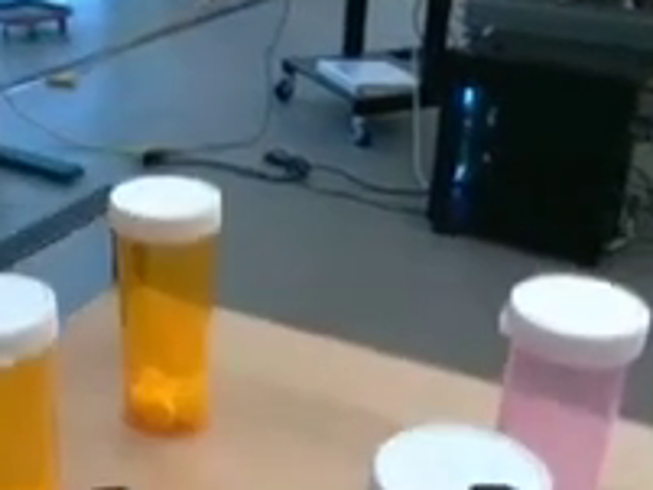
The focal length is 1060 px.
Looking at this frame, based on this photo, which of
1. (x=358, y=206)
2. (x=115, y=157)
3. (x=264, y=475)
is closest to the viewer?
(x=264, y=475)

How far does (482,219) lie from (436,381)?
255.5 centimetres

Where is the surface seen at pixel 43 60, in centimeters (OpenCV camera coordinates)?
(-109.8, -71.1, 405.8)

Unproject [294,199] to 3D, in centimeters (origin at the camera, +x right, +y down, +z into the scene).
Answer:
(-9.8, -12.2, 298.5)

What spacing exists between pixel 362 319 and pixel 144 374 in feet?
6.964

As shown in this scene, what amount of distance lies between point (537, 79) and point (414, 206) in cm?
54.2

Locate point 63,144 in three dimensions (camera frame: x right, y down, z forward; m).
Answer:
(-0.821, -0.310, 3.248)

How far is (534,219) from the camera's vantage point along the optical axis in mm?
2767

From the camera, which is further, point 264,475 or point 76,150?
point 76,150

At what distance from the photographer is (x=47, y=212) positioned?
110.41 inches

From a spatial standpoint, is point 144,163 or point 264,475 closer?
point 264,475

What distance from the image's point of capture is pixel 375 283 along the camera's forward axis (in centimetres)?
255.2

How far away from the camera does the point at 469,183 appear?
9.178 feet

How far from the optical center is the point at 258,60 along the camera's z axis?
166.51 inches

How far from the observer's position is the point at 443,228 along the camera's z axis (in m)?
2.858

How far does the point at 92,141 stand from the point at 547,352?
10.504 feet

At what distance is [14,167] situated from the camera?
307.5 centimetres

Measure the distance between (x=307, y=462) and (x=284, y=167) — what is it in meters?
2.965

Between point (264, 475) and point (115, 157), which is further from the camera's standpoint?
point (115, 157)

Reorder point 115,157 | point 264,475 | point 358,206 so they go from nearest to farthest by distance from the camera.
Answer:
point 264,475, point 358,206, point 115,157

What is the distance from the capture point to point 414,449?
0.162 metres

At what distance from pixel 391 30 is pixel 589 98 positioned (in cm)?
161.0

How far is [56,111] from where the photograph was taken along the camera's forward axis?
3.526 m
